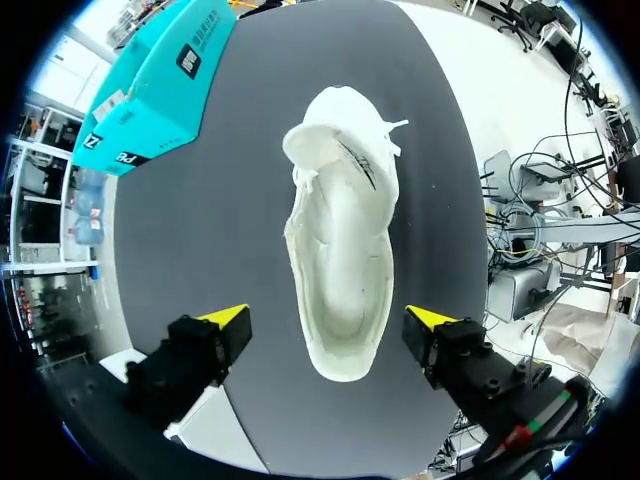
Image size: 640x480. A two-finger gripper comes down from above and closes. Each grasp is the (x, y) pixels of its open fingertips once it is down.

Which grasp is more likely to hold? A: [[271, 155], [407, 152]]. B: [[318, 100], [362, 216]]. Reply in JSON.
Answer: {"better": "A", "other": "slips"}

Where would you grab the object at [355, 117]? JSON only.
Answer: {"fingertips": [[279, 227], [397, 212]]}

